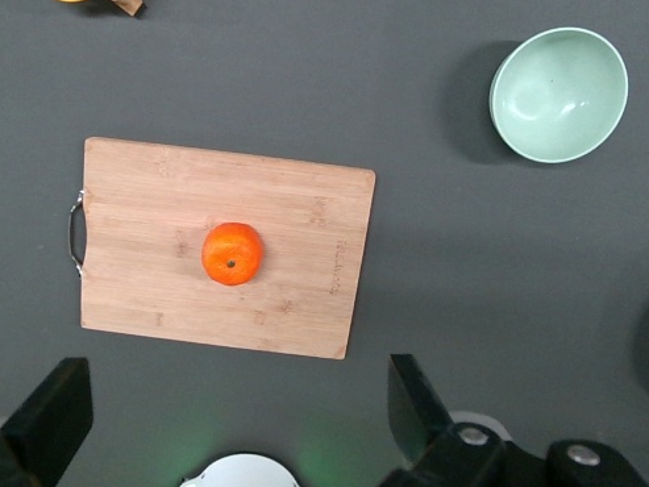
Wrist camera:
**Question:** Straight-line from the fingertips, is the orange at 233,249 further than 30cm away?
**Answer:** yes

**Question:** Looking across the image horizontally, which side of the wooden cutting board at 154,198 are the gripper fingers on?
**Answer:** right

